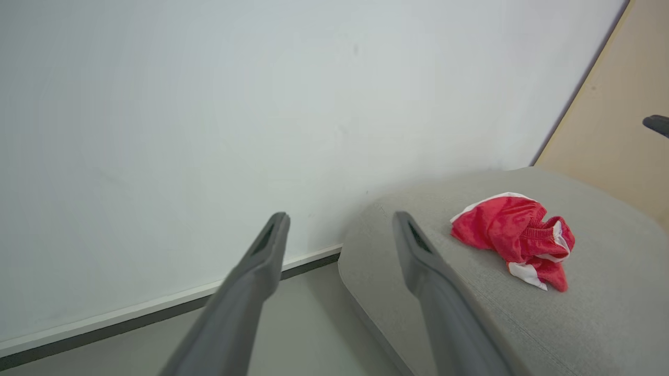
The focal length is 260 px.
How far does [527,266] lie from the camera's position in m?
0.38

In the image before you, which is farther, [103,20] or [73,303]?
[73,303]

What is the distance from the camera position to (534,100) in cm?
104.0

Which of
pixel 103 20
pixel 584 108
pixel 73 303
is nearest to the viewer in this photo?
pixel 103 20

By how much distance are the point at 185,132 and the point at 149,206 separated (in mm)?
142

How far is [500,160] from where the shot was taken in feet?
3.90

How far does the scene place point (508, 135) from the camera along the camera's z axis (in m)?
1.08

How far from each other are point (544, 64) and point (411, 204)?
0.89 meters

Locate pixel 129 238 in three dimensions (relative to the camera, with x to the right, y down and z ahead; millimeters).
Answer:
(-349, 69, 425)

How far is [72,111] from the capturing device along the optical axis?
0.30 m

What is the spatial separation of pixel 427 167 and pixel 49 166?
2.861ft

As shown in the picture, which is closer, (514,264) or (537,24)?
(514,264)

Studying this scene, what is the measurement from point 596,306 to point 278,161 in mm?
583

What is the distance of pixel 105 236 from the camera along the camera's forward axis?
0.40 m

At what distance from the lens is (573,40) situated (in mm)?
951

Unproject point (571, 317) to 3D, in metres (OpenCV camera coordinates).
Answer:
(0.341, 0.172, 0.346)

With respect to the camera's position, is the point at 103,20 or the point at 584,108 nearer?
the point at 103,20

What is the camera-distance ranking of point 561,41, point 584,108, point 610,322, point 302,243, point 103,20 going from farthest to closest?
point 584,108
point 561,41
point 302,243
point 610,322
point 103,20

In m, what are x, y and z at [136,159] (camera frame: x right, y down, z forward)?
(-0.294, -0.058, 0.371)

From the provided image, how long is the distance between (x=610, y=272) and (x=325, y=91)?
2.007 feet

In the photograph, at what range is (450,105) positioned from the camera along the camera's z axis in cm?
73.3

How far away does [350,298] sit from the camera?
2.074 feet

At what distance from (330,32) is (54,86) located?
1.284ft
